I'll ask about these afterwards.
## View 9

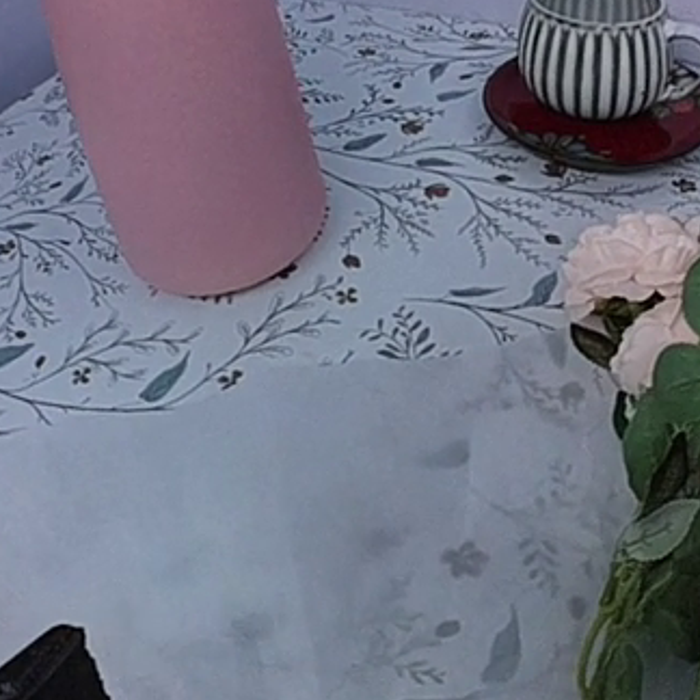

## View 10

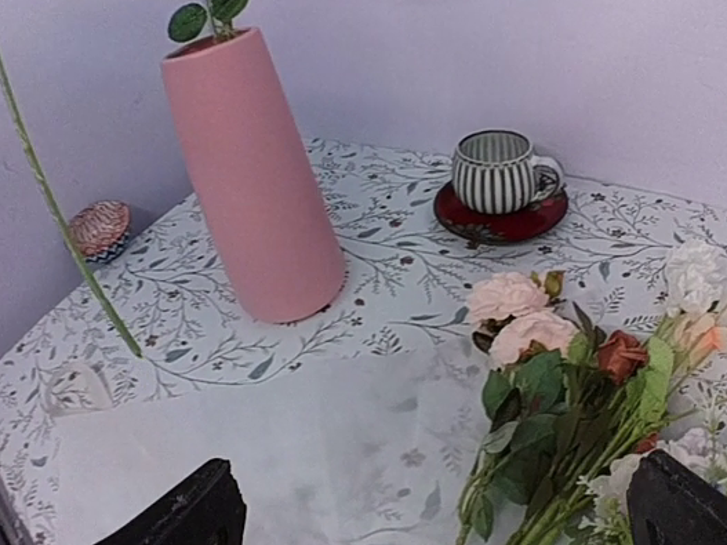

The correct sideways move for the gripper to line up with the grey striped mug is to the right.
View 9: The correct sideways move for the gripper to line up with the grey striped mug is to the right.
